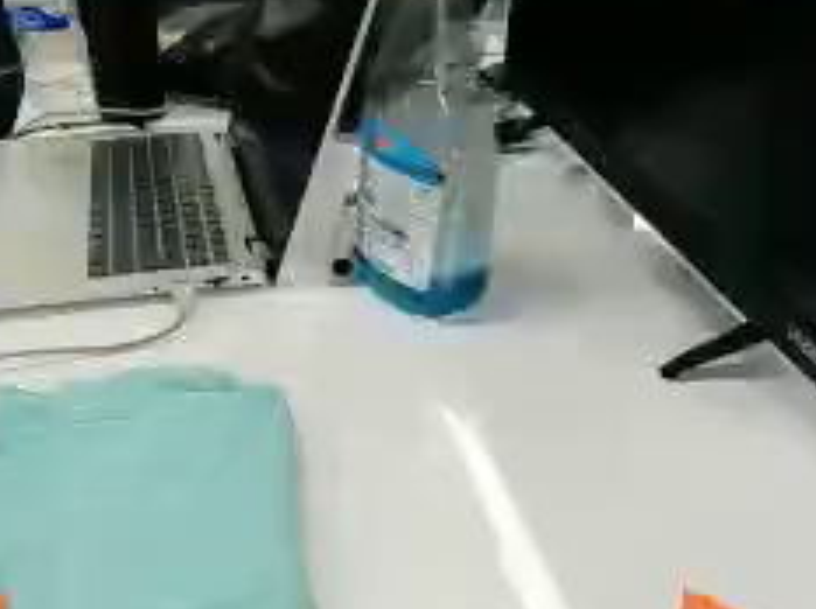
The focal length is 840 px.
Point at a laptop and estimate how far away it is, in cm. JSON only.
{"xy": [183, 204], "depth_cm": 68.9}
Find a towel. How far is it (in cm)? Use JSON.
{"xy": [124, 505], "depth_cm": 41.7}
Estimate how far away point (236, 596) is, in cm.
37.2
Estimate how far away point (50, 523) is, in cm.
40.7
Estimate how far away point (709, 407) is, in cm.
49.6
